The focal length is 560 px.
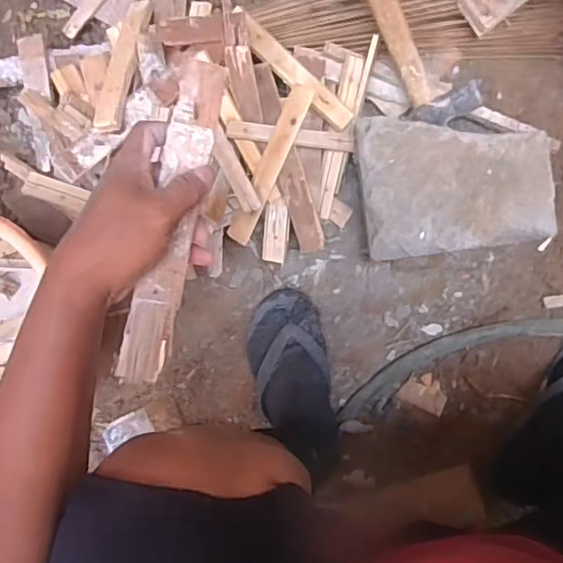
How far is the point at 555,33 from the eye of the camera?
72.2 cm

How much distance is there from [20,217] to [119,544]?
1.921 ft

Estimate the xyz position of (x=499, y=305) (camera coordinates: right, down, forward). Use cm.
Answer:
(30.0, 3.2, 77.7)

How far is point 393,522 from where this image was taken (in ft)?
2.344

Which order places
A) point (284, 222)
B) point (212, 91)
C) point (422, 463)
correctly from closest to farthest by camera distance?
point (212, 91) < point (284, 222) < point (422, 463)

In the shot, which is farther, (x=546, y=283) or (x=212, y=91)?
(x=546, y=283)

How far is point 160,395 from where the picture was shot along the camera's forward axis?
0.801 m

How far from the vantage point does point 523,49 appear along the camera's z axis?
72.8 centimetres

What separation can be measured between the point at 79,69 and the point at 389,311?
1.644 feet

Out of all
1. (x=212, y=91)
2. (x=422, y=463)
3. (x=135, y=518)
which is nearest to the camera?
(x=135, y=518)

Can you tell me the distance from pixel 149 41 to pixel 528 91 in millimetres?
483

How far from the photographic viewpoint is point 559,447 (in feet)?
2.410

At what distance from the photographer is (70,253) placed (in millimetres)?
348

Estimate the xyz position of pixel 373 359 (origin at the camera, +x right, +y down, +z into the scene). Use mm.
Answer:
(128, 109, 786)

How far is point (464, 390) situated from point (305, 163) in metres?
0.381

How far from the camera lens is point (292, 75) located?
0.697 m

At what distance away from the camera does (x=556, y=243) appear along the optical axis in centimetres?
76.1

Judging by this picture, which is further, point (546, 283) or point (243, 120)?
point (546, 283)

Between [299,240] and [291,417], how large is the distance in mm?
224

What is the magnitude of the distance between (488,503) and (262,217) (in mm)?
480

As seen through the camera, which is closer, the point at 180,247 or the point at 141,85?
the point at 180,247

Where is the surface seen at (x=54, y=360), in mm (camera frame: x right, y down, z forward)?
(-139, 48, 345)

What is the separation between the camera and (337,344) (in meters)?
0.773
